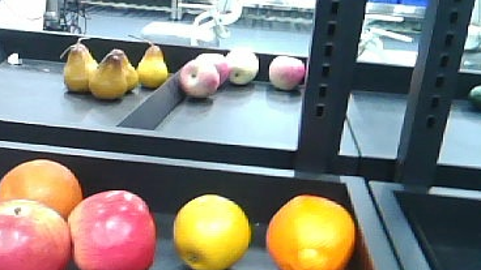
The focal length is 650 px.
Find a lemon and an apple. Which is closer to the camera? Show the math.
Lemon: pixel (211, 231), depth ≈ 67.0 cm
Apple: pixel (20, 238), depth ≈ 59.4 cm
Compare the depths: 59.4 < 67.0
Closer: apple
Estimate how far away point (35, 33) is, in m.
1.59
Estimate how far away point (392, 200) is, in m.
0.78
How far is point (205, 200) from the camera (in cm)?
69.5
